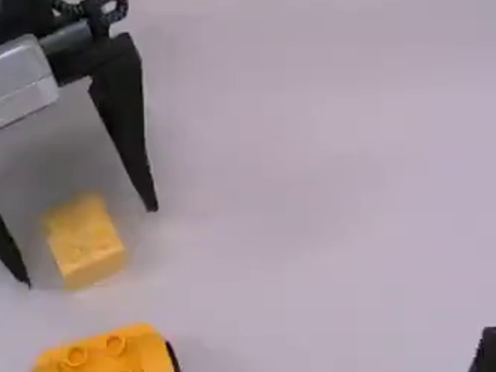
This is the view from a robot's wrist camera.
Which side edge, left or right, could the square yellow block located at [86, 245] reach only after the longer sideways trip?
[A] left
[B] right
B
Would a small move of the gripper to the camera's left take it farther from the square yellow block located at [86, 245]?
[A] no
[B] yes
A
